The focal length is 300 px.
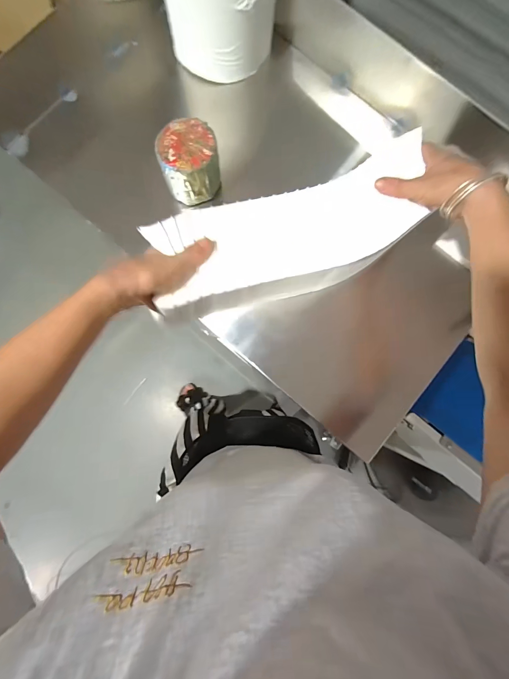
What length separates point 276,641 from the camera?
153 mm

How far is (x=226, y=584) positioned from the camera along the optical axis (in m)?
0.189

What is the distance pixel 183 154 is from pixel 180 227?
0.124 m

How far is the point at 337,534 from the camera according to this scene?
0.717 feet

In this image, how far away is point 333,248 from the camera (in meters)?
0.399

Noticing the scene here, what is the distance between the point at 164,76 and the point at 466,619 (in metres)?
0.986

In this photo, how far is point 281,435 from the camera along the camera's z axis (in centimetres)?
49.9

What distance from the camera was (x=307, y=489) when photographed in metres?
0.260

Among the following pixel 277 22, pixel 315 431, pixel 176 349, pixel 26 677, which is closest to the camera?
pixel 26 677

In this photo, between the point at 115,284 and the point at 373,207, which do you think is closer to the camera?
the point at 115,284

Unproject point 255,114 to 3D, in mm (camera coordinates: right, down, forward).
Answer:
(3, -549, 733)

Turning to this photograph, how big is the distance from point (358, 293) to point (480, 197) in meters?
0.321

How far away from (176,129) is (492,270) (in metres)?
0.445

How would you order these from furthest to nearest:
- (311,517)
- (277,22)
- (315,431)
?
(277,22) → (315,431) → (311,517)

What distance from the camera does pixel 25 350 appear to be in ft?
0.865

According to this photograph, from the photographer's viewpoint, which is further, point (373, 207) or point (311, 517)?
point (373, 207)

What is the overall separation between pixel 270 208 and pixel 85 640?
16.60 inches

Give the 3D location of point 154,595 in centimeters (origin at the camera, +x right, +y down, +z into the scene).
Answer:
(-6.0, 15.3, 18.0)

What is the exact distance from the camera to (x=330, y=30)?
0.508 metres

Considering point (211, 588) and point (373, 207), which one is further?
point (373, 207)

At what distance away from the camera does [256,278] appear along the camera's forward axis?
38.3 centimetres

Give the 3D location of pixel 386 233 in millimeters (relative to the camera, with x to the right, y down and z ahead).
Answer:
(174, -140, 397)

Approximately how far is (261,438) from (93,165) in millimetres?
731
